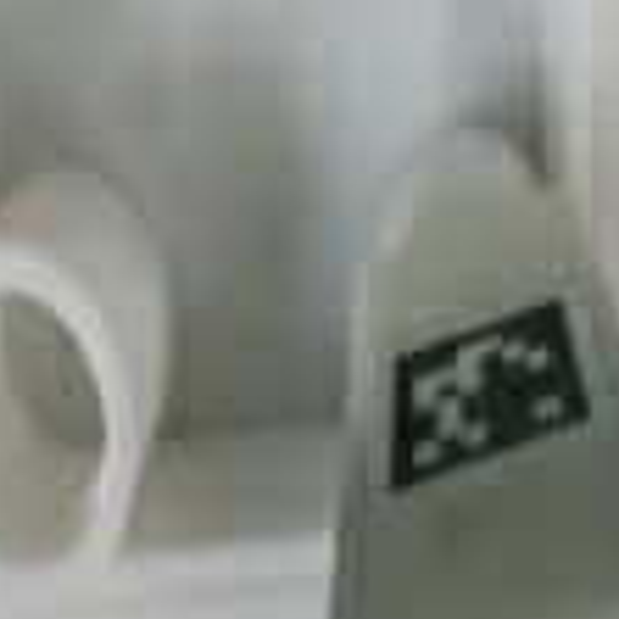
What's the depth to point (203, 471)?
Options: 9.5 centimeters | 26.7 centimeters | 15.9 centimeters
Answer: 15.9 centimeters
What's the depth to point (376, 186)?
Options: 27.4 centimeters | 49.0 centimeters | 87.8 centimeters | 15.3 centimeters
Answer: 15.3 centimeters
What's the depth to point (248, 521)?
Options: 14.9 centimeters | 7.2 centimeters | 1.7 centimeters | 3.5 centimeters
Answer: 14.9 centimeters
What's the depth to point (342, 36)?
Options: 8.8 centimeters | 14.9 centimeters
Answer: 14.9 centimeters
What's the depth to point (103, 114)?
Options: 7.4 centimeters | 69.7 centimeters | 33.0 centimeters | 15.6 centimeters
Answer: 15.6 centimeters
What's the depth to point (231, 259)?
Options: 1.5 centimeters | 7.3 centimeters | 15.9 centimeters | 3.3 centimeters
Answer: 15.9 centimeters
